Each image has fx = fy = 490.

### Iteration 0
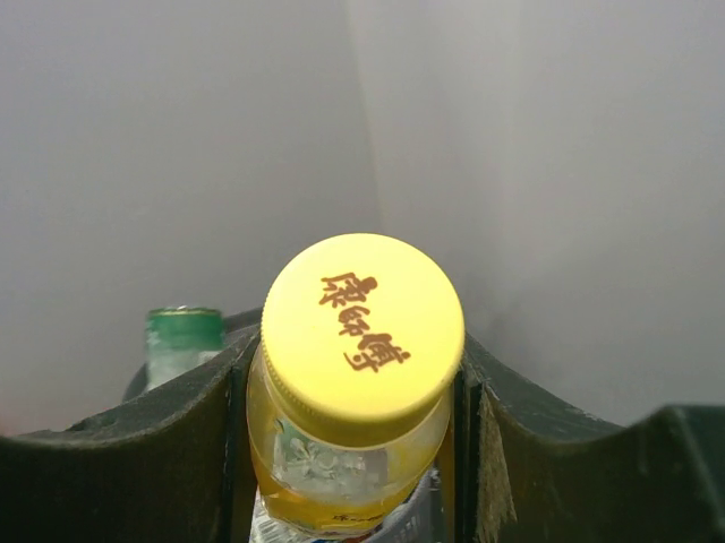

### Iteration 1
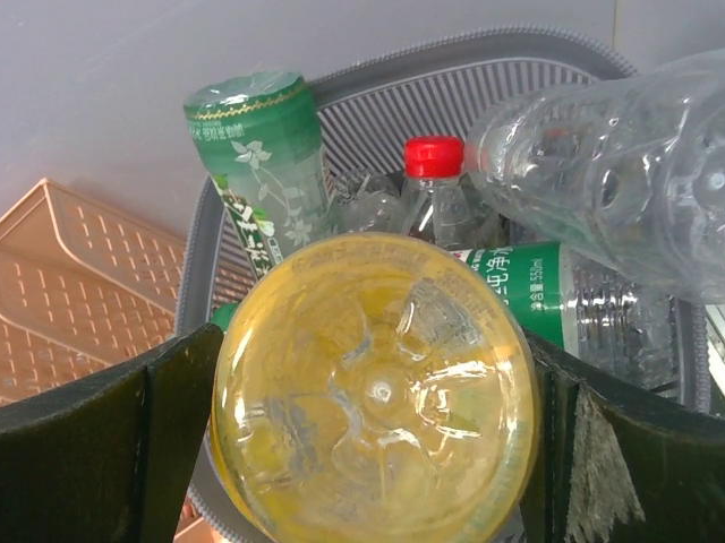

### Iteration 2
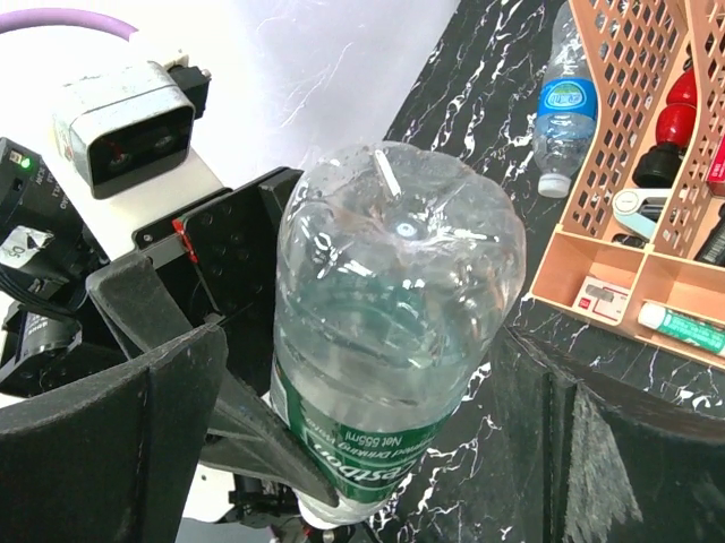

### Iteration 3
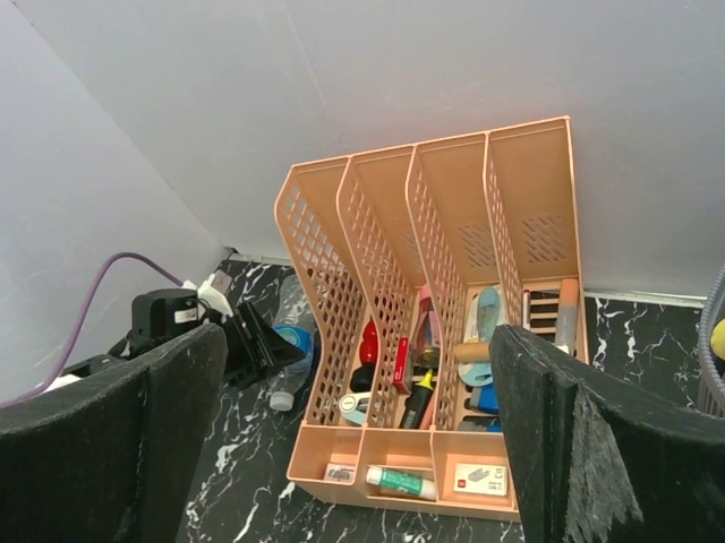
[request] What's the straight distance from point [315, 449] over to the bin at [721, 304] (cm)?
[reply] about 45.9 centimeters
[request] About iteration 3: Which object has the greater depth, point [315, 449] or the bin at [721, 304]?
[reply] point [315, 449]
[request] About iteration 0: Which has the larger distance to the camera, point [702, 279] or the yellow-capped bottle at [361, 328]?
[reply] point [702, 279]
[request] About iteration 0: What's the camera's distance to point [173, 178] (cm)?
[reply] about 49.8 centimeters
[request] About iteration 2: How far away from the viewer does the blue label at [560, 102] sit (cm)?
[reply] about 50.2 centimeters
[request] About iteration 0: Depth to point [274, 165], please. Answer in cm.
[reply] about 53.9 centimeters
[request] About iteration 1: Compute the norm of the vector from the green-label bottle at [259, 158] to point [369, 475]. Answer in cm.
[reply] about 17.3 centimeters
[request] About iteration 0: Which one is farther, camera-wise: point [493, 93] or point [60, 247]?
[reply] point [60, 247]
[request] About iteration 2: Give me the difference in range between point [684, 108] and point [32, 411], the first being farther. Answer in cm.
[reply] about 35.2 centimeters
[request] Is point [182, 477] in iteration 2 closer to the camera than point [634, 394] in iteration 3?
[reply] nope
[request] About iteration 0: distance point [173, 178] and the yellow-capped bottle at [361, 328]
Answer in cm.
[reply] about 46.0 centimeters
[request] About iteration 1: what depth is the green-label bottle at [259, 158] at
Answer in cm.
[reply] about 23.6 centimeters
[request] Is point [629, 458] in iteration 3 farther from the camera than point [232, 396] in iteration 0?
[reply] nope
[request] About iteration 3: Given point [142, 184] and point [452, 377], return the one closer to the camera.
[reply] point [452, 377]
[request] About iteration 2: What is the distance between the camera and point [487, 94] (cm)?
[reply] about 65.9 centimeters
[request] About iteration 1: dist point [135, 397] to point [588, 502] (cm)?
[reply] about 8.6 centimeters
